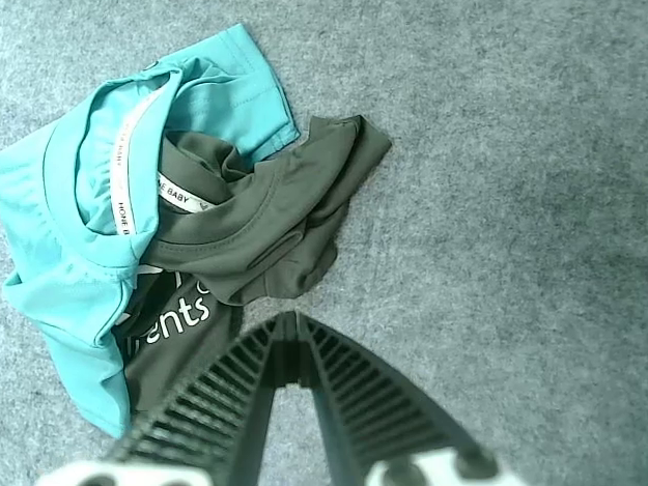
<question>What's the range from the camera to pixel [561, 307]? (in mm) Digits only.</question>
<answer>259</answer>
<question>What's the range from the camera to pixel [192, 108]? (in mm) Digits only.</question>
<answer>285</answer>
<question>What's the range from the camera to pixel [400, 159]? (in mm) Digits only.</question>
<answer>288</answer>
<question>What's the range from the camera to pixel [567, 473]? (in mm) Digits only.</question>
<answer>247</answer>
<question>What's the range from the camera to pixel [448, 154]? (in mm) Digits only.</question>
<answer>282</answer>
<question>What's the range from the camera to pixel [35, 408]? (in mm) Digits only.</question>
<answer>336</answer>
